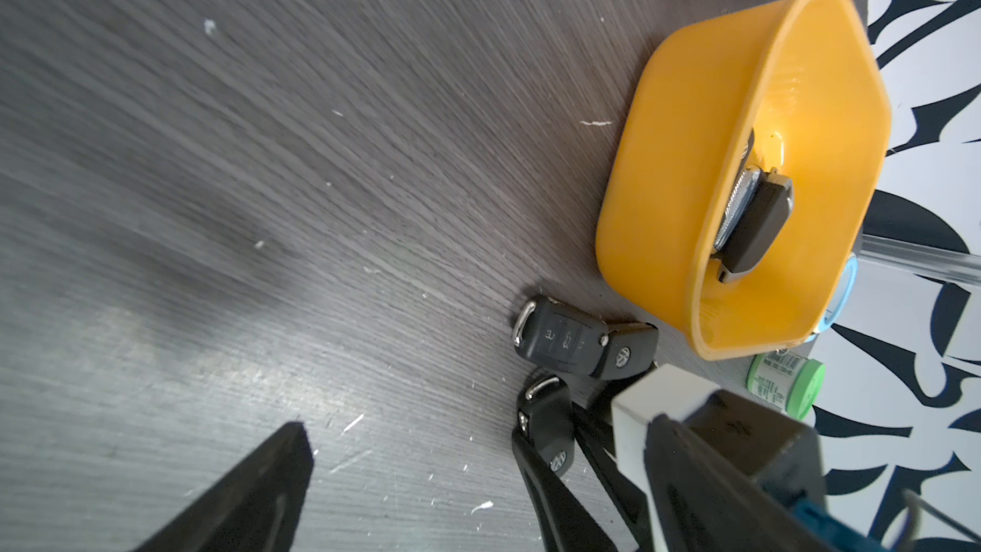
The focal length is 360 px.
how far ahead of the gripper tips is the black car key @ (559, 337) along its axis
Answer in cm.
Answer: roughly 8.5 centimeters
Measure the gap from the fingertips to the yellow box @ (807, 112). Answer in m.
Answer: roughly 0.314 meters
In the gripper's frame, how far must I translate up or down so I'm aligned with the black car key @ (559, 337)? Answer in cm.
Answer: 3.9 centimeters down
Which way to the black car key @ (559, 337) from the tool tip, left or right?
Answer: right
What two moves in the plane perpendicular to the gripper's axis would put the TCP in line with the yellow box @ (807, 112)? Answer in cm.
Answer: 23.5 centimeters right, 4.9 centimeters up
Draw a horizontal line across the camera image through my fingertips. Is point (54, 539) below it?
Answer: yes
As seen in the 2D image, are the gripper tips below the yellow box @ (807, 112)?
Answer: yes
